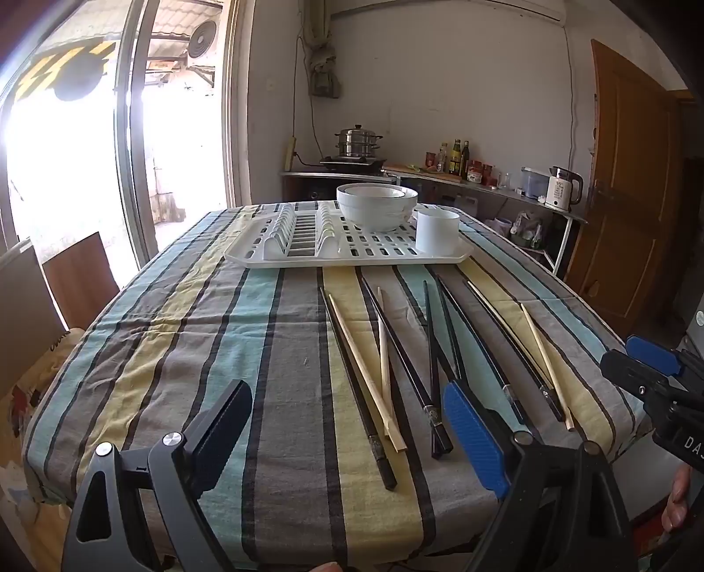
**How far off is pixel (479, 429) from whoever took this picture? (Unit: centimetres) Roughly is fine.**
8

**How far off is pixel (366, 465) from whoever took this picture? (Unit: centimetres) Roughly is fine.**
15

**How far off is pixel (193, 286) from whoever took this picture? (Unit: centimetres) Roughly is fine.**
33

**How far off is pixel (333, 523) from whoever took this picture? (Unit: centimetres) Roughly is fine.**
12

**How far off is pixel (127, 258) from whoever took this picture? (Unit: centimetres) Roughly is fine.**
93

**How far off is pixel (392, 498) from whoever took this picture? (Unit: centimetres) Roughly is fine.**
13

